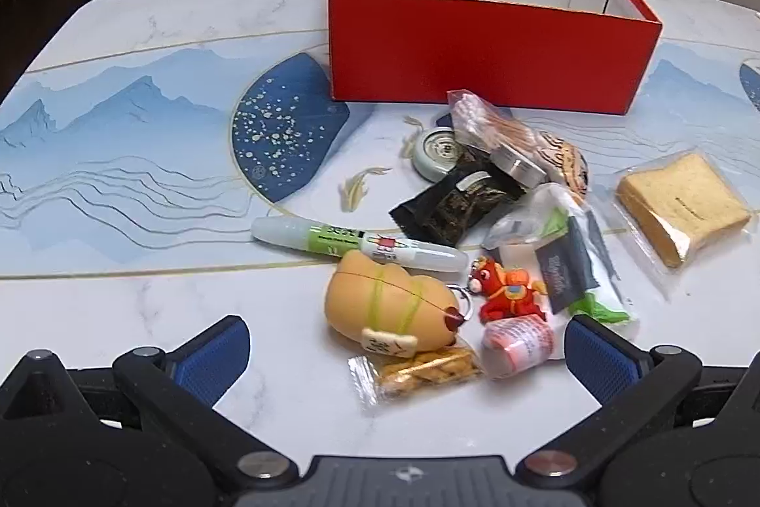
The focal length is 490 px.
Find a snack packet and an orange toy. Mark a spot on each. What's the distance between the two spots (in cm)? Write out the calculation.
Snack packet: at (420, 373), depth ≈ 25.9 cm
Orange toy: at (394, 300), depth ≈ 25.4 cm
Gap across the image ≈ 4.5 cm
Depth gap = 25.9 - 25.4 = 0.5 cm
Total distance = √(gap across the image² + depth gap²) = √(4.5² + 0.5²) = 4.5 cm
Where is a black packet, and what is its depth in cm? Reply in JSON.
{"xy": [456, 209], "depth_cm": 31.9}
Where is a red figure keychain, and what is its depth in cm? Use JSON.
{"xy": [508, 287], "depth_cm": 29.6}
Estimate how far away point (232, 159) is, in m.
0.375
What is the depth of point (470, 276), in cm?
31.5
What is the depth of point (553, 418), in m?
0.259
